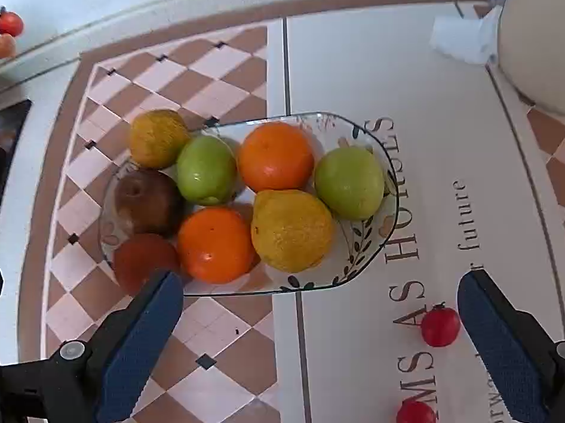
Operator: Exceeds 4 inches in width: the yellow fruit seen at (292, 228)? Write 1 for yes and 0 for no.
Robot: 0
